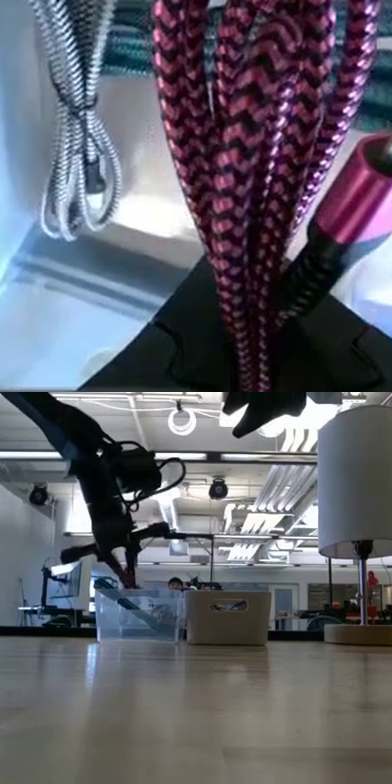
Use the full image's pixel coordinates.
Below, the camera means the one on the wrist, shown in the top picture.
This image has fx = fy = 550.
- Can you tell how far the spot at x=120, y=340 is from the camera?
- Roughly 22.2 cm from the viewpoint.
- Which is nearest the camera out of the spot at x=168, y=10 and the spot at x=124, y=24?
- It's the spot at x=168, y=10.
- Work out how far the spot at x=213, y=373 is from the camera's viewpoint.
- It's about 6.1 cm away.
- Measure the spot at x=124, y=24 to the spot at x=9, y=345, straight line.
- About 13.3 cm.
